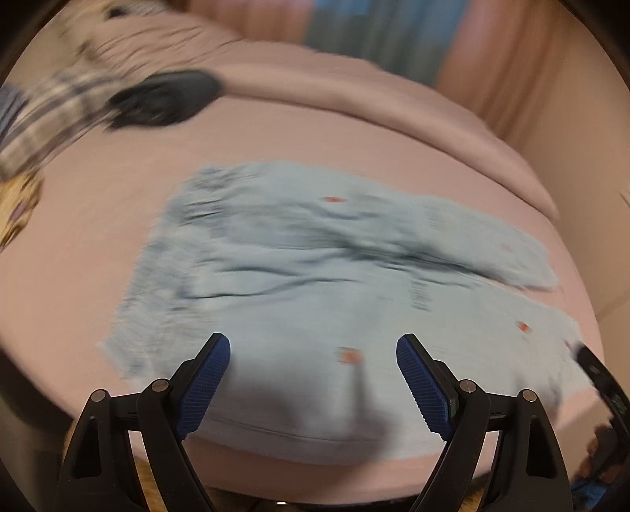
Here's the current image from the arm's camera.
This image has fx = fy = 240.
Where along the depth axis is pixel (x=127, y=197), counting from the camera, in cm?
Roughly 18.9 centimeters from the viewpoint.
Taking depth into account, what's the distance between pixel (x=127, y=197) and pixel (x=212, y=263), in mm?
Close to 132 millimeters.
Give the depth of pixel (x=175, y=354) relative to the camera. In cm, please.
I'd say 13.8 centimeters.
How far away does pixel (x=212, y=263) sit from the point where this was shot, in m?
About 0.179 meters from the camera.
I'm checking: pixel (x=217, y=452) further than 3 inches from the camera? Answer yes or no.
Yes.
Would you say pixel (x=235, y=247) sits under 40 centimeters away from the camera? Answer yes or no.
Yes.
